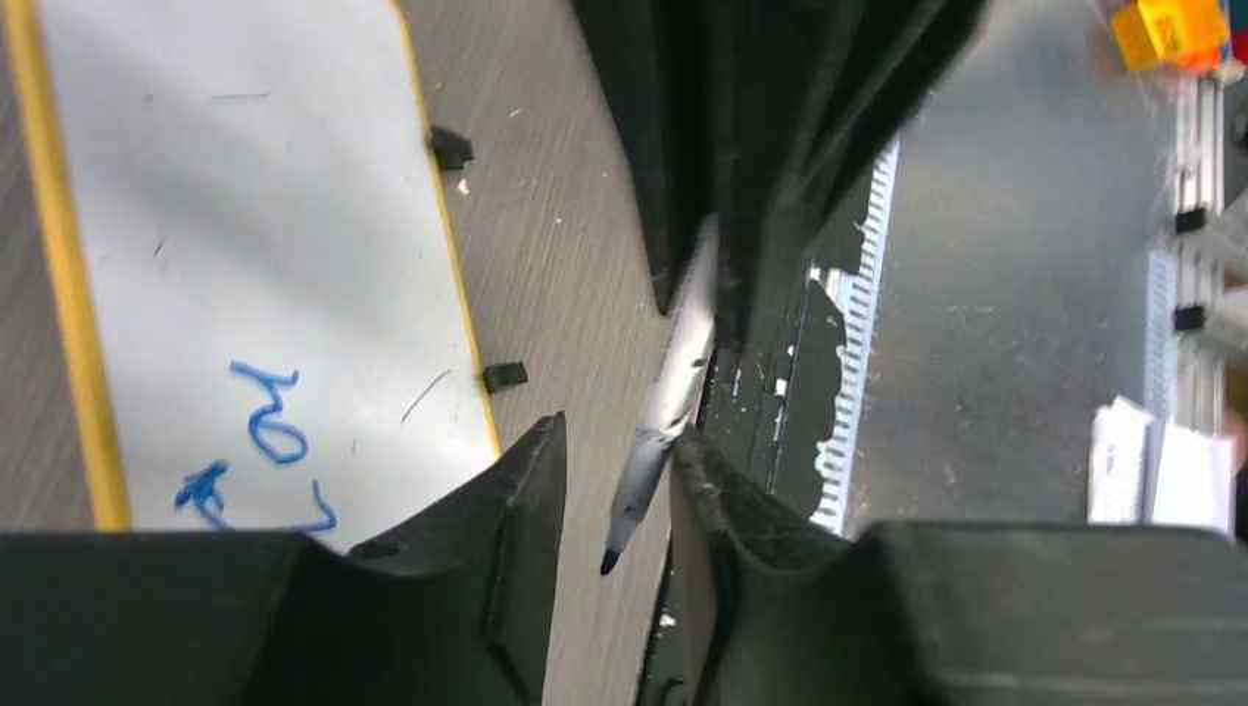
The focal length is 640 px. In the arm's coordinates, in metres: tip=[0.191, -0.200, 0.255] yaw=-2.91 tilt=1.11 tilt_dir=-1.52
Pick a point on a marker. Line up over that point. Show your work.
Marker: at (673, 390)
Where the gripper would land: (613, 433)
Error right in the image ≈ 0.004 m
Error up in the image ≈ 0.006 m
Image right, in the arm's axes = (cos(yaw), sin(yaw)) = (cos(-2.91), sin(-2.91)) = (-0.973, -0.230)
Image up, in the arm's axes = (-sin(yaw), cos(yaw)) = (0.230, -0.973)
Move = error right × image right + error up × image up = 0.004 × (-0.973, -0.230) + 0.006 × (0.230, -0.973) = (-0.003, -0.007) m
New position = tip + move = (0.191, -0.200) + (-0.003, -0.007) = (0.188, -0.207) m
Length of the move = √((-0.003)² + (-0.007)²) = 0.008 m
Lined up before the move (within 0.02 m)? 0.008 < 0.02, so yes
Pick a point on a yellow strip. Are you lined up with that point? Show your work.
Yellow strip: at (37, 99)
Where the gripper would land: (613, 433)
Error right in the image ≈ -0.142 m
Error up in the image ≈ 0.086 m
Image right, in the arm's axes = (cos(yaw), sin(yaw)) = (cos(-2.91), sin(-2.91)) = (-0.973, -0.230)
Image up, in the arm's axes = (-sin(yaw), cos(yaw)) = (0.230, -0.973)
Move = error right × image right + error up × image up = -0.142 × (-0.973, -0.230) + 0.086 × (0.230, -0.973) = (0.158, -0.051) m
New position = tip + move = (0.191, -0.200) + (0.158, -0.051) = (0.349, -0.251) m
Length of the move = √(0.158² + (-0.051)²) = 0.166 m
Lined up (within 0.02 m)? 0.166 ≥ 0.02, so no
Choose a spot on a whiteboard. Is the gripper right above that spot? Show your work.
Whiteboard: at (296, 419)
Where the gripper would land: (613, 433)
Error right in the image ≈ -0.082 m
Error up in the image ≈ 0.011 m
Image right, in the arm's axes = (cos(yaw), sin(yaw)) = (cos(-2.91), sin(-2.91)) = (-0.973, -0.230)
Image up, in the arm's axes = (-sin(yaw), cos(yaw)) = (0.230, -0.973)
Move = error right × image right + error up × image up = -0.082 × (-0.973, -0.230) + 0.011 × (0.230, -0.973) = (0.082, 0.008) m
New position = tip + move = (0.191, -0.200) + (0.082, 0.008) = (0.273, -0.192) m
Length of the move = √(0.082² + 0.008²) = 0.082 m
Lined up (within 0.02 m)? 0.082 ≥ 0.02, so no
